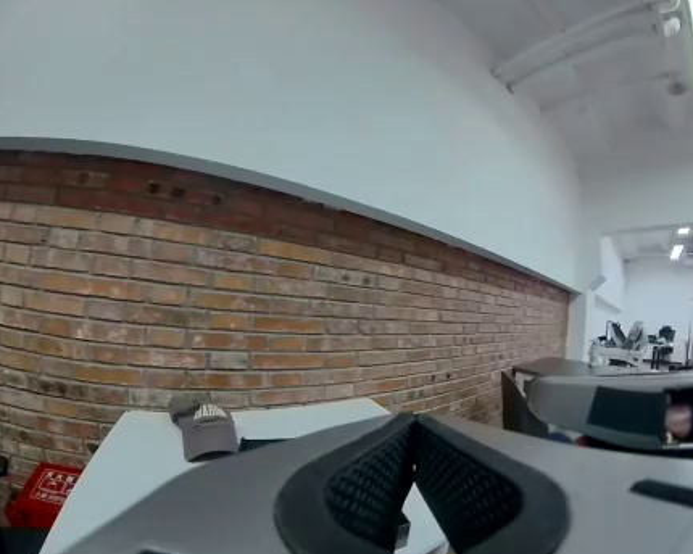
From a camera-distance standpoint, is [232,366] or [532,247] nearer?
[232,366]

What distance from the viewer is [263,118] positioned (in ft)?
2.134

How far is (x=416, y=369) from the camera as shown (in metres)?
0.981

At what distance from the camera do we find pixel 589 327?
1.733 m

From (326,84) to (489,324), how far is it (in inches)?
54.41

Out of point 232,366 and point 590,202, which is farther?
point 590,202

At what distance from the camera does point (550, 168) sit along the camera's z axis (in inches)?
60.61

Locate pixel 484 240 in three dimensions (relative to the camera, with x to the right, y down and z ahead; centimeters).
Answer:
(64.2, -18.4, 102.5)

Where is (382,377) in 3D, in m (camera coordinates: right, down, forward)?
(0.132, 0.400, 0.910)

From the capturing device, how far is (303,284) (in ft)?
2.677

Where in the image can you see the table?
[123, 464]

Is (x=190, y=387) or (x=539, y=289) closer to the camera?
(x=190, y=387)

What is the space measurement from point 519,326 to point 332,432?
177.4 centimetres

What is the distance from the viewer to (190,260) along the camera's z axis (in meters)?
0.687

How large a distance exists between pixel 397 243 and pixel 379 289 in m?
0.205

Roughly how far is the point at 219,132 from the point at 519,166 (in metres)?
1.627

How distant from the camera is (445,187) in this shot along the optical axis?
36.80 inches

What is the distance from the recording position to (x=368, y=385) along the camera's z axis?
0.881 metres
